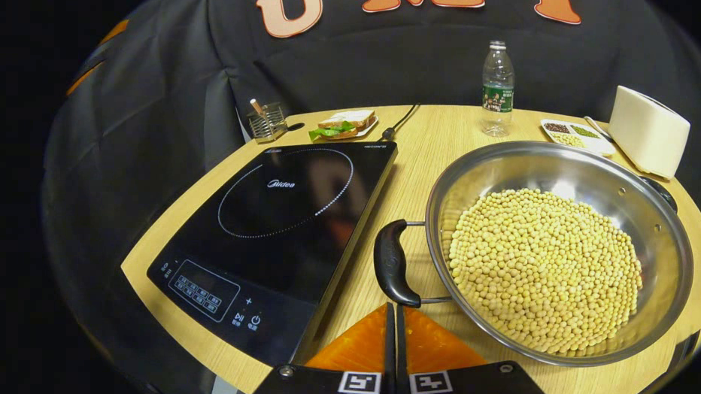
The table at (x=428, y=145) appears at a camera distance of 430mm.
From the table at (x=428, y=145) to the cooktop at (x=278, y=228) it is 324mm.
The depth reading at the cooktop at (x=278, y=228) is 246mm.
